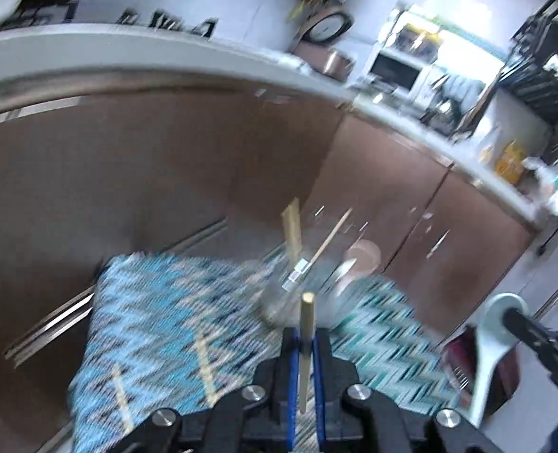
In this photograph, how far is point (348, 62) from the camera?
4.228ft

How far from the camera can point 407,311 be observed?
1.808 feet

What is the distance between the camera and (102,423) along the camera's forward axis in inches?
8.55

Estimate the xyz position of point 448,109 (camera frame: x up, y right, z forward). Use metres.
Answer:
(0.635, 0.849, 1.228)

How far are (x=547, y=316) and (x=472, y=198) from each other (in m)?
0.518

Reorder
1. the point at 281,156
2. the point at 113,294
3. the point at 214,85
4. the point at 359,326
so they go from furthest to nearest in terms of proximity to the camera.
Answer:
the point at 281,156 > the point at 359,326 > the point at 214,85 > the point at 113,294

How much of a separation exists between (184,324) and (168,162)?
9.74 inches

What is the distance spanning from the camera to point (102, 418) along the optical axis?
0.724 ft

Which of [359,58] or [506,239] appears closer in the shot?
[506,239]

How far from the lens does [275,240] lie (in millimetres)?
1187

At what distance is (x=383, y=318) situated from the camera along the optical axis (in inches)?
20.20

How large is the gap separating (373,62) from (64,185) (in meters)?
1.599

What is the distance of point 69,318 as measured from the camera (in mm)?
356

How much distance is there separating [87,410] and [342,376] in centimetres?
31.3

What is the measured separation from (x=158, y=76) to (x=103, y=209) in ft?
0.632

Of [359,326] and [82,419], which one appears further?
[359,326]

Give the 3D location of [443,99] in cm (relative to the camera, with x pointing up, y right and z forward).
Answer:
(61.8, 73.5, 109.1)

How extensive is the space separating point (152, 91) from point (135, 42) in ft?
0.266

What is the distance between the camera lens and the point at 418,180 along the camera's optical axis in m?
0.996

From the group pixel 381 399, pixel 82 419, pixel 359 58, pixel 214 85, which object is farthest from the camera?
pixel 359 58

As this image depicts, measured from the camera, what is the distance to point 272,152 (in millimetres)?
730

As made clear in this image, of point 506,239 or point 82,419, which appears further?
point 506,239

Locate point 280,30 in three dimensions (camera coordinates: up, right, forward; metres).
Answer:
(1.017, -0.018, 1.245)
